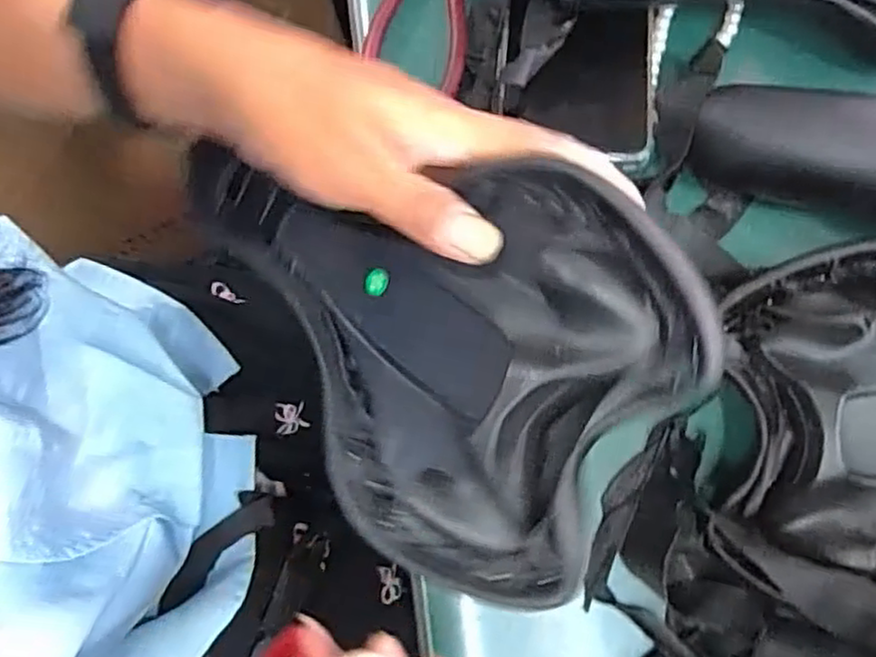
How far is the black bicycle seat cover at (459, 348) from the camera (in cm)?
26.2
